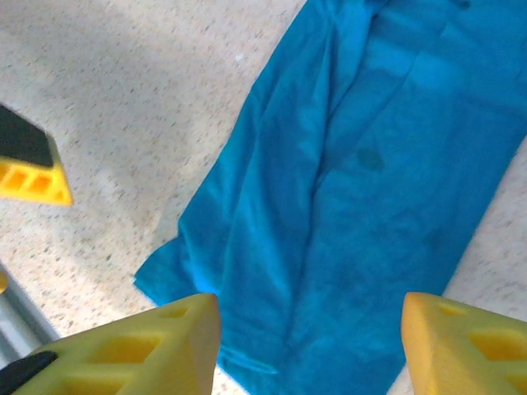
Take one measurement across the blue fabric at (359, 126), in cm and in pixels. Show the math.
Real span: about 22.1 cm
Edge pixels: (265, 68), (486, 205)
Span in pixels = sqrt((486 - 265)^2 + (205 - 68)^2) = 260 px
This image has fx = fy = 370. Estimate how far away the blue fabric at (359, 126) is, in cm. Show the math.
Depth = focal length * real span / span in pixels = 370 * 22.1 / 260 = 31.5 cm
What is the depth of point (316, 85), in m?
0.329
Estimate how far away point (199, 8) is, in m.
0.422
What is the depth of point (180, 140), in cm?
34.3
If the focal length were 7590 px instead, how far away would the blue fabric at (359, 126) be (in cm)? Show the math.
Depth = focal length * real span / span in pixels = 7590 * 22.1 / 260 = 645.1 cm
